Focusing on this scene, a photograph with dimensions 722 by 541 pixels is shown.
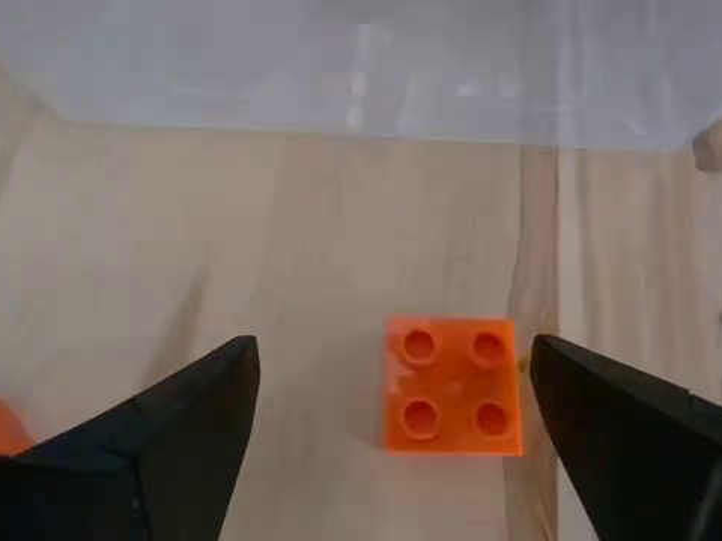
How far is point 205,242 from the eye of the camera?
0.148 m

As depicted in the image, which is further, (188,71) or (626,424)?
(188,71)

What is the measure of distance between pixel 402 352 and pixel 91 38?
0.536 ft

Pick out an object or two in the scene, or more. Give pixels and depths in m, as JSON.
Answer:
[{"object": "orange square block", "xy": [456, 382], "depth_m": 0.110}]

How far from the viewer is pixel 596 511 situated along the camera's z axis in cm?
8.4

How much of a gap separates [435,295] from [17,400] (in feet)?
0.393

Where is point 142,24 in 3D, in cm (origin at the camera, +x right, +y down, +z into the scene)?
(-8.1, -9.1, 17.9)

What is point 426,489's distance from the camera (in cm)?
12.5

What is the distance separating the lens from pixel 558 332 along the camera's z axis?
5.48 inches

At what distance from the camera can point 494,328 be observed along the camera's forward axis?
11.3 centimetres

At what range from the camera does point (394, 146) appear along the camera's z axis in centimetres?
16.1

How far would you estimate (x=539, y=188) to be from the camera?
15.5 cm

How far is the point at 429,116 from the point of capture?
0.541 ft

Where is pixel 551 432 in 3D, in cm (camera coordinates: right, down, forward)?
(3.8, 3.3, 9.8)

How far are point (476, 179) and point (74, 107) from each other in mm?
138

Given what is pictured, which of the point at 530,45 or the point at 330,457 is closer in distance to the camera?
the point at 330,457

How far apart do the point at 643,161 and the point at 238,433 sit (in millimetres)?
149

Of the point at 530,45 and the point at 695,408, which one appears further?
the point at 530,45
